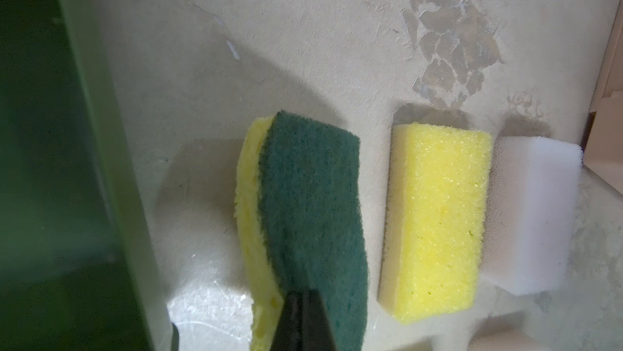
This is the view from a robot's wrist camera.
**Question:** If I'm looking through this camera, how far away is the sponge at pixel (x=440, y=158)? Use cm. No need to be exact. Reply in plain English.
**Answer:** In camera coordinates, the sponge at pixel (x=440, y=158) has a depth of 16 cm.

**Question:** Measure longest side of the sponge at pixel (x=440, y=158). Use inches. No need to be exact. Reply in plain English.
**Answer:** Physically, the sponge at pixel (x=440, y=158) is about 4 in in length.

